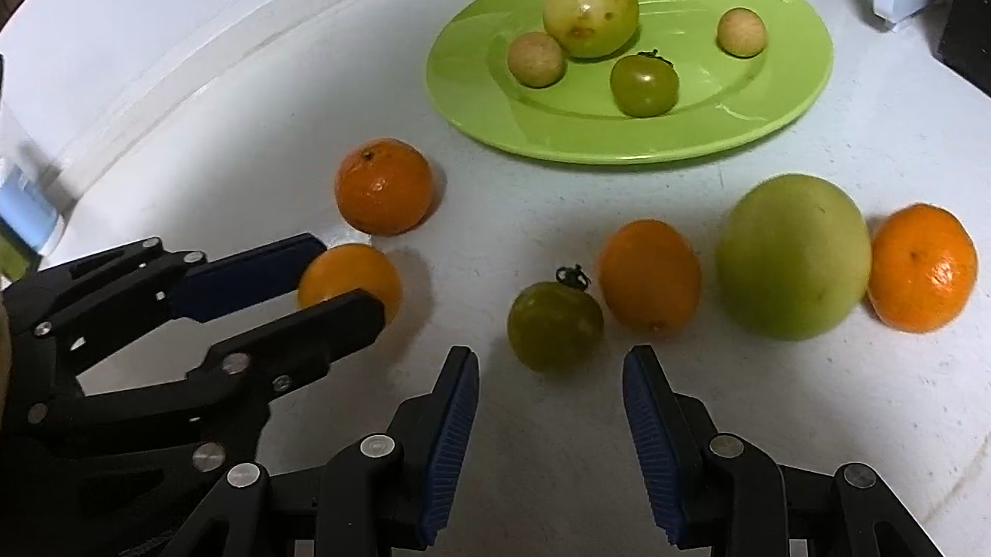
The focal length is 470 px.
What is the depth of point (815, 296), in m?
0.11
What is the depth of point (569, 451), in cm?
12.8
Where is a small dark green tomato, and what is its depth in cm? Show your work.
Position in the image: (553, 325)
Opposite edges: (512, 349), (596, 299)
Size in pixels = √((596 − 512)² + (349 − 299)²) = 98 px
True size ≈ 2.8 cm
Distance = focal length × true size / size in pixels = 470 × 2.8 / 98 = 13.4 cm
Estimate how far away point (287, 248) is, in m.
0.14
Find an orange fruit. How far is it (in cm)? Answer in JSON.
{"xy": [926, 260], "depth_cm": 10.2}
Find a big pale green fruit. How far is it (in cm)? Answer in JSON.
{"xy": [792, 257], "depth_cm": 11.0}
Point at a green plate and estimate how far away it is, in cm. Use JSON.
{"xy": [730, 101], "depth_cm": 18.8}
